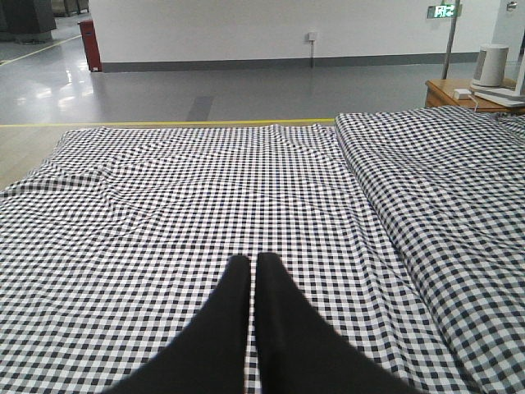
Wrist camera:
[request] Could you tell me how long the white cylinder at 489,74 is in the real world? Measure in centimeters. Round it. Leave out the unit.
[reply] 18
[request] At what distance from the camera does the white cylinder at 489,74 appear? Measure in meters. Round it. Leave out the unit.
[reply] 1.83
